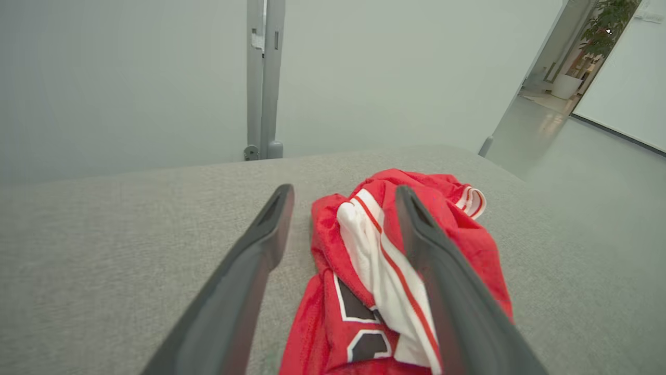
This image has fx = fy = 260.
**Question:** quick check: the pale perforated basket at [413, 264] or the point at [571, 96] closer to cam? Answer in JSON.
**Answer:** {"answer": null}

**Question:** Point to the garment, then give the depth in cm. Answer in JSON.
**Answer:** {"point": [365, 261], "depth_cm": 18.6}

